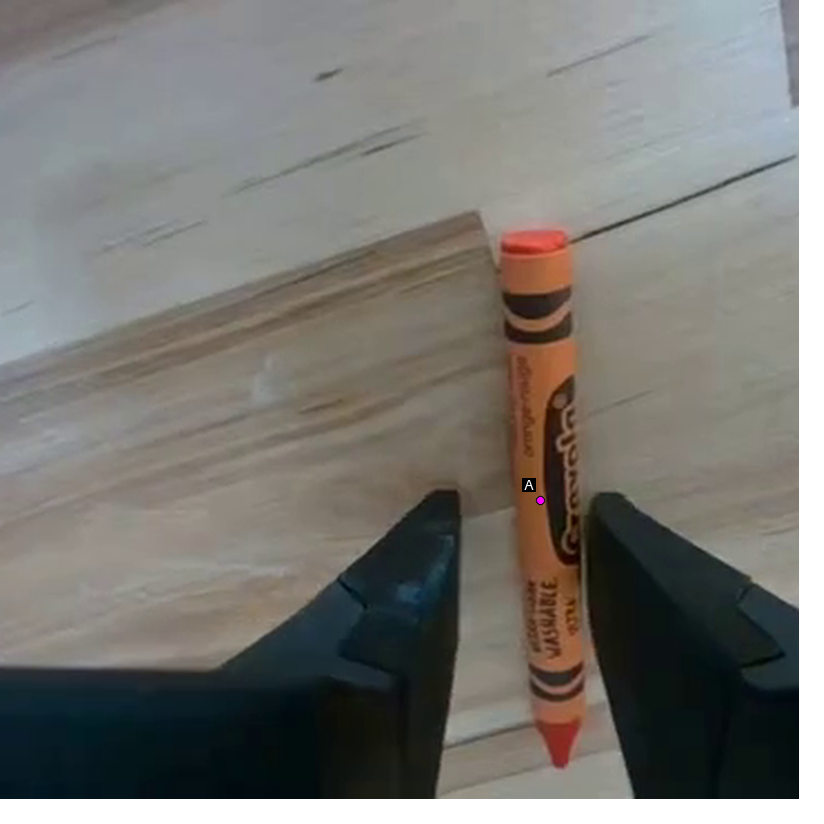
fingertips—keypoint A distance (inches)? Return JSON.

{"result_in": 0.7}

